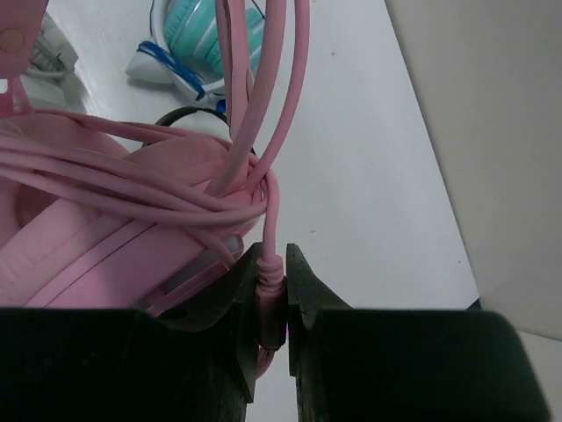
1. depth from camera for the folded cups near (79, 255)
The camera is 130 mm from the folded cups near (79, 255).
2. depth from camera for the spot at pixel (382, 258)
The camera is 573 mm from the spot at pixel (382, 258).
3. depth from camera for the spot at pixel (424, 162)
The camera is 623 mm from the spot at pixel (424, 162).
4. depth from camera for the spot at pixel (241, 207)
The camera is 132 mm from the spot at pixel (241, 207).
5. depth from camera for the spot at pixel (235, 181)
The camera is 134 mm from the spot at pixel (235, 181).
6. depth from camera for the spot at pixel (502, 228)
The camera is 586 mm from the spot at pixel (502, 228).
